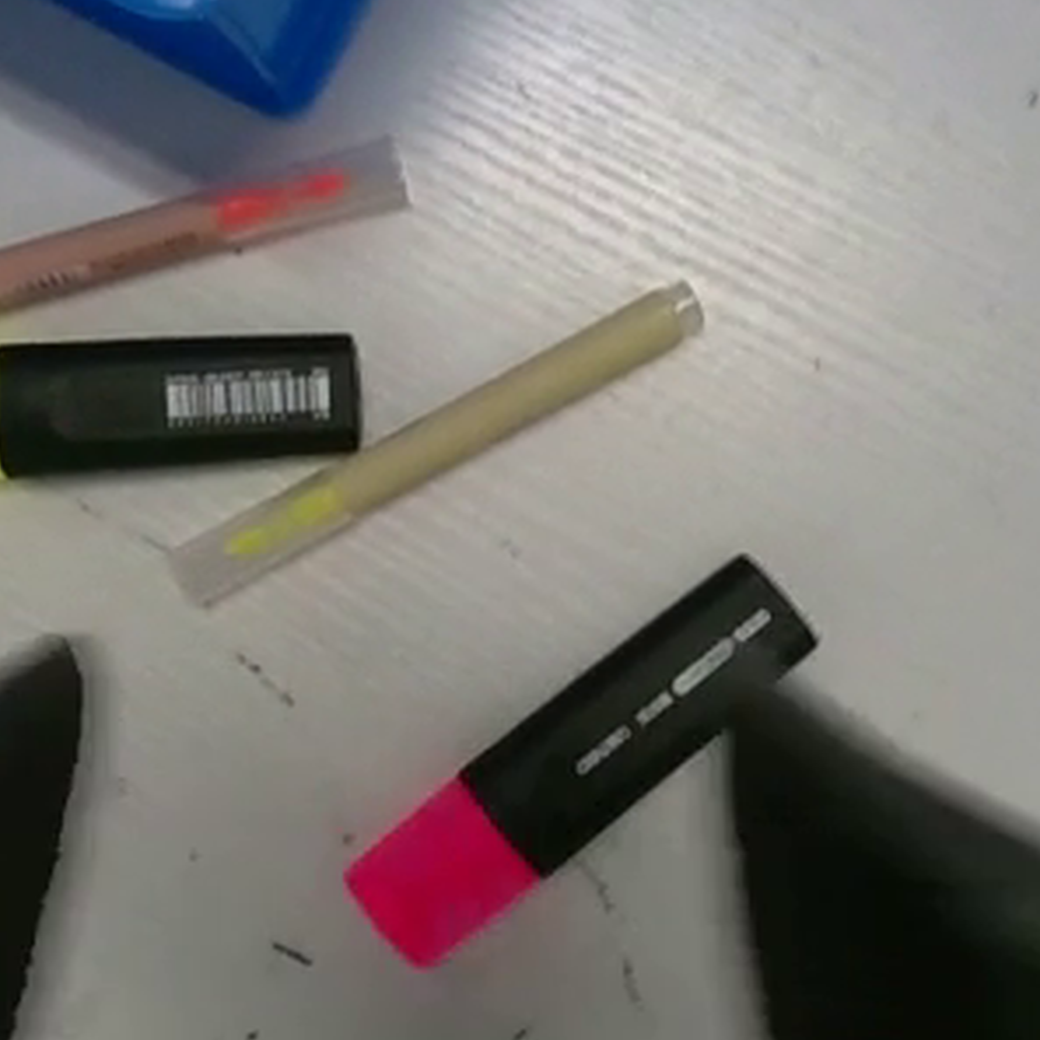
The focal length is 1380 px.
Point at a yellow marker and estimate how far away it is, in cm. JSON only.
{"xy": [250, 548], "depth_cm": 28.6}
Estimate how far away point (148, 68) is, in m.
0.283
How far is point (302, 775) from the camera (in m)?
0.289
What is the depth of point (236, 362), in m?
0.274
